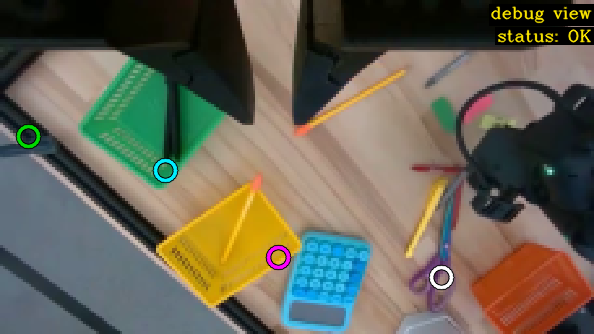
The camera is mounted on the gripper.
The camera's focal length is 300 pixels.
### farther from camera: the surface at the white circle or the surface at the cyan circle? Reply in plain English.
the surface at the white circle

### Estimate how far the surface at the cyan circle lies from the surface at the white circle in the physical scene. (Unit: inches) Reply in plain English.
About 18.1in.

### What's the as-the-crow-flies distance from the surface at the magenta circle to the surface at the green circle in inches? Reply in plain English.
Around 13.7in.

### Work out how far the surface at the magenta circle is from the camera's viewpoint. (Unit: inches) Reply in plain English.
It's 15.9in away.

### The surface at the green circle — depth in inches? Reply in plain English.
Around 14.5in.

